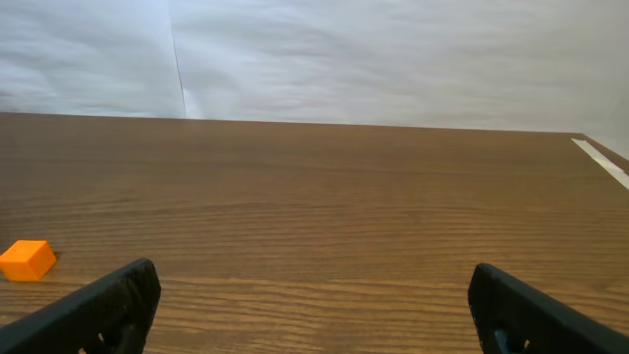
Q1. What direction, left or right, puts the gripper in line with the orange cube?
A1. left

Q2. If the hand keeps moving straight where it points, how far until the fingertips are level with the orange cube? In centimeters, please.
A2. 14.0 cm

